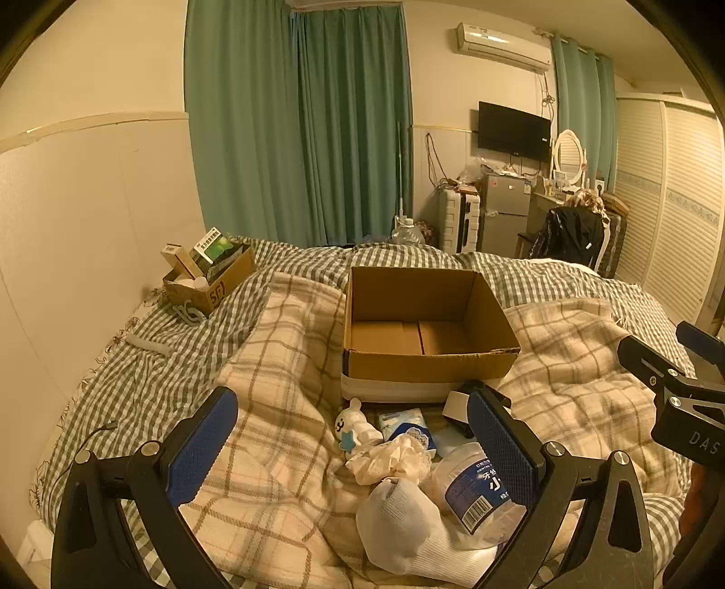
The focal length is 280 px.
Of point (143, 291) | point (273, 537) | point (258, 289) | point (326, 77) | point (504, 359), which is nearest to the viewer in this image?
point (273, 537)

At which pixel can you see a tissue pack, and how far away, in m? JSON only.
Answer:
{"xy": [403, 419], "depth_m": 0.309}

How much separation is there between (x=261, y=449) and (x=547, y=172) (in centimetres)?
283.8

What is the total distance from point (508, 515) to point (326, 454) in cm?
21.5

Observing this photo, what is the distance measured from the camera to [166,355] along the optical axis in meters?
0.456

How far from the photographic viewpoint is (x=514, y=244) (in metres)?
1.940

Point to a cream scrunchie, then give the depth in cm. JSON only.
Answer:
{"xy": [392, 458], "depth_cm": 23.0}

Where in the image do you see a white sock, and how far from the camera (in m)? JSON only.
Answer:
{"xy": [408, 530], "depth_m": 0.152}

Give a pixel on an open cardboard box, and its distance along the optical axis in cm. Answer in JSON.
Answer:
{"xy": [426, 326], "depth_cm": 47.6}

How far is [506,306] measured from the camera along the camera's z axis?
1.617ft

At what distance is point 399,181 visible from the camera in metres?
2.259

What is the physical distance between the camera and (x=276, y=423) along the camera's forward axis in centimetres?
30.7

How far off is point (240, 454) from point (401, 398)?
0.199m

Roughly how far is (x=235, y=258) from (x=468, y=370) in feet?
1.815

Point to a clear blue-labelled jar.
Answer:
(471, 485)

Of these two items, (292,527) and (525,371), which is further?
(525,371)

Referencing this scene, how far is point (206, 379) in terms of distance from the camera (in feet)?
1.347

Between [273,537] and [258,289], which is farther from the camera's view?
[258,289]

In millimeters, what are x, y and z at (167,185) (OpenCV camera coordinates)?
(-544, -369, 635)

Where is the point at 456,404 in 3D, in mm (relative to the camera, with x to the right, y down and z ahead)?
(115, 103, 277)

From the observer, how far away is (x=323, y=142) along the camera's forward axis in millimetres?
2102

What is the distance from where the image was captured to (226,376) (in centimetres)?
30.7

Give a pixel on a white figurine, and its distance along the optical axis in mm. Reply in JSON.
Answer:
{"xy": [356, 426], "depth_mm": 293}
